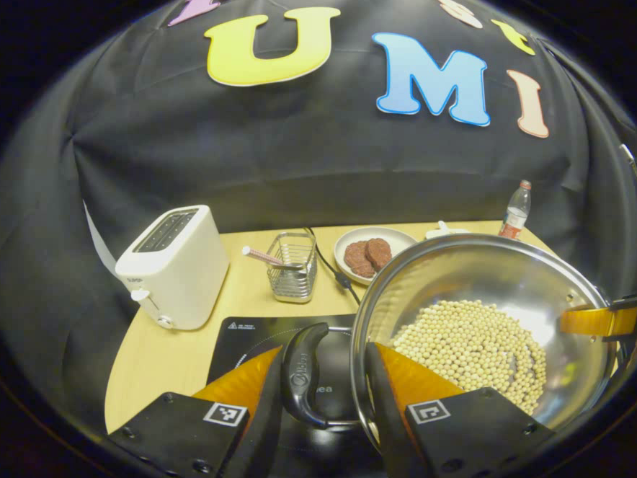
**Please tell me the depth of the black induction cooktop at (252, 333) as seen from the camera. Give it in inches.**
Looks like 12.2 inches.

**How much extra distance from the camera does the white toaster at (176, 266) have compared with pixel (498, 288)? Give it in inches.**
4.3 inches behind.

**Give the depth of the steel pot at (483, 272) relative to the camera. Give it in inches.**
About 8.2 inches from the camera.

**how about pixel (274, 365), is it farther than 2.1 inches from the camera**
yes

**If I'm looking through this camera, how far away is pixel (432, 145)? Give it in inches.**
20.9 inches from the camera.

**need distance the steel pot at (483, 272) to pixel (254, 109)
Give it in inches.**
It comes to 22.8 inches.

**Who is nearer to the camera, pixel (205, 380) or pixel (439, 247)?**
Pretty sure it's pixel (439, 247).

